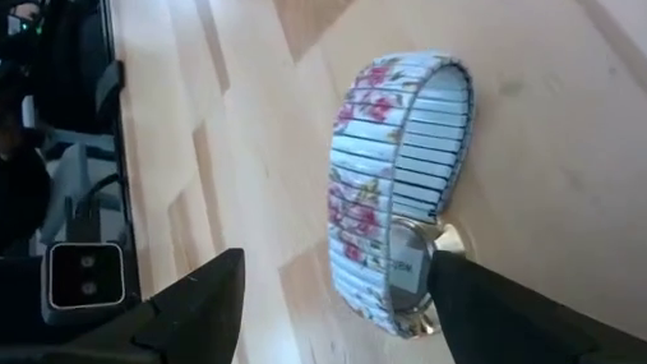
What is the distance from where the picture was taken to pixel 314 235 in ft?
0.514

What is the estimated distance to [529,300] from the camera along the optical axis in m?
0.077

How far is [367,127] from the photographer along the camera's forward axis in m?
0.095

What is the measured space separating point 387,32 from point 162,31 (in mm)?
203

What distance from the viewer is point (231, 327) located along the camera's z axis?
0.295ft

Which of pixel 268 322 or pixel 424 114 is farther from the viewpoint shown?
pixel 268 322

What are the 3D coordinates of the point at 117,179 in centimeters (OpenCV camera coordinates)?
(-16.4, -0.2, 32.1)

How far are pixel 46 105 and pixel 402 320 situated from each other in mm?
665

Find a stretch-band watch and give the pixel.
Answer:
[397,207]

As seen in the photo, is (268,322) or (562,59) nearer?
(562,59)

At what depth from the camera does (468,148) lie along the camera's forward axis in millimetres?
117

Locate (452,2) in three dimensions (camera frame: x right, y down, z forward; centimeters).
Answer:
(3.8, -5.3, 12.6)

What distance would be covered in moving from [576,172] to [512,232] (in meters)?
0.020

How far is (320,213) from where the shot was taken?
0.511ft

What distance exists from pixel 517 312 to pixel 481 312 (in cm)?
1.1

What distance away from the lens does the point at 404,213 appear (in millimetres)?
124

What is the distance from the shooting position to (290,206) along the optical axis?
0.169 metres

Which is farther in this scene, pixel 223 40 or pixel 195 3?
pixel 195 3
